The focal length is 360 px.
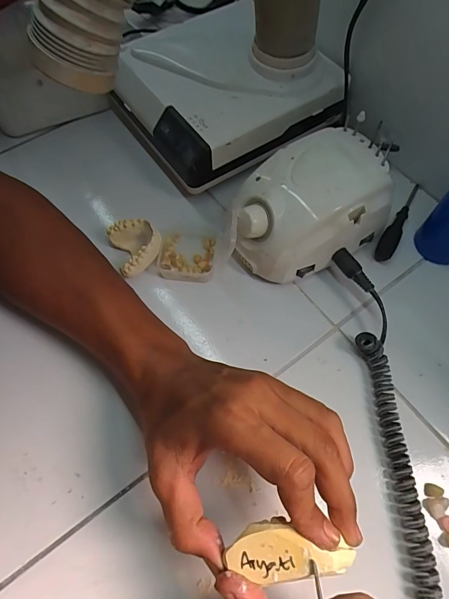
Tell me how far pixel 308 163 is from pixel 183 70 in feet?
0.54

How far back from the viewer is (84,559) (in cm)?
25.9

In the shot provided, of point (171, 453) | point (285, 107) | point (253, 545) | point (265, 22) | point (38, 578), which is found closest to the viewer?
point (253, 545)

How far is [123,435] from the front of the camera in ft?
0.96

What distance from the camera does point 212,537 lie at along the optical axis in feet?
0.69

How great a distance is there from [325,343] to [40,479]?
0.26 meters

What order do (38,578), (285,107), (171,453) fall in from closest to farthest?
1. (171,453)
2. (38,578)
3. (285,107)

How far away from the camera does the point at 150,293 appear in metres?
0.37

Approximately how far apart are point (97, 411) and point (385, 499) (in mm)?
236

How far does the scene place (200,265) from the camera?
356 mm

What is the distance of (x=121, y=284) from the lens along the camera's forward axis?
11.96 inches

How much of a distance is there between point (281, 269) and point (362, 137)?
13.8 centimetres

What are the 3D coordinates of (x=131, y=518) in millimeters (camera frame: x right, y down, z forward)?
(-69, 163, 270)

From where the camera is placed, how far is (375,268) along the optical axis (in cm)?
36.0

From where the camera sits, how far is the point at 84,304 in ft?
0.91

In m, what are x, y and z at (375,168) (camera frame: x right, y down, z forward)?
(0.128, -0.112, 0.309)

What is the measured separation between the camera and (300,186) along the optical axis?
0.31 metres

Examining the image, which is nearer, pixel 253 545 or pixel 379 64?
pixel 253 545

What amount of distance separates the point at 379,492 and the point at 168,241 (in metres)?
0.28

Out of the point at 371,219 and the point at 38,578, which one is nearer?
the point at 38,578

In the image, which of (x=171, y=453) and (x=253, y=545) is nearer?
(x=253, y=545)

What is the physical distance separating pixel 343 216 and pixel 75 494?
308 mm

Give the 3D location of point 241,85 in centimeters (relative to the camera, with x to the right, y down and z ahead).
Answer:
(1.7, -20.6, 35.0)
